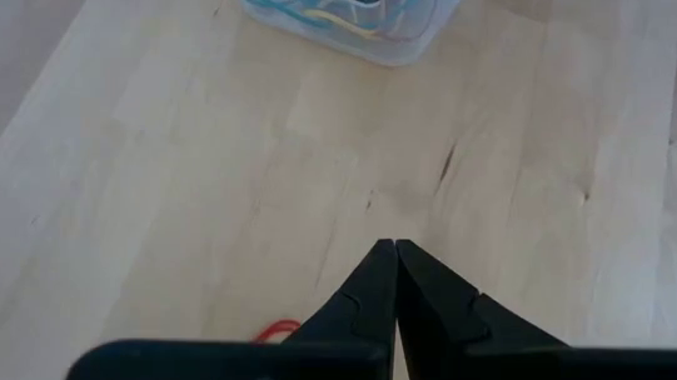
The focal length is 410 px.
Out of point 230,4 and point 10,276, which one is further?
point 230,4

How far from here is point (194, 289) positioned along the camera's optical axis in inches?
8.19

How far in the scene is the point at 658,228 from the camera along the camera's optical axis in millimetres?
241

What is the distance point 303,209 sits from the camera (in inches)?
8.83

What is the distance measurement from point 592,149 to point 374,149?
13.9 cm

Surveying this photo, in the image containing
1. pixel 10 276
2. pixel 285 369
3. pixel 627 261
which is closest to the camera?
pixel 285 369

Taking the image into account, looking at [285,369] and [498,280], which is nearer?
[285,369]

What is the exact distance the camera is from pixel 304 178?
229mm

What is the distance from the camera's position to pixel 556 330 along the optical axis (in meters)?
0.219

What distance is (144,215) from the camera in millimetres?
215

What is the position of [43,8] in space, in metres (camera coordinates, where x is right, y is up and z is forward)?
(-0.176, 0.109, 0.241)

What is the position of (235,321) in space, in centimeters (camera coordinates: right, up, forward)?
(-5.2, -6.7, 20.6)

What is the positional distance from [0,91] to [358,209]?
8.26 inches

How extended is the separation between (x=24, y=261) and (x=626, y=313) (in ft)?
1.061

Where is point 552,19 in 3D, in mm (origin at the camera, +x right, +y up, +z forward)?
(148, 118, 274)

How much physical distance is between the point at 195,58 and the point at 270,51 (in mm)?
45

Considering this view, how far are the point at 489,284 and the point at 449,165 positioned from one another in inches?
2.79

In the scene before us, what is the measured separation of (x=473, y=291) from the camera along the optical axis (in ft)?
0.243

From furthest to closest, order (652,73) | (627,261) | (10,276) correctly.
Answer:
(652,73) > (627,261) > (10,276)

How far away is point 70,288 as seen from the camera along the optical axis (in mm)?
203

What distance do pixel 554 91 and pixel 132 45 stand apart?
0.265 m

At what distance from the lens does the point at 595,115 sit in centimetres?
25.8

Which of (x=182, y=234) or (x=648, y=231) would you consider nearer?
(x=182, y=234)
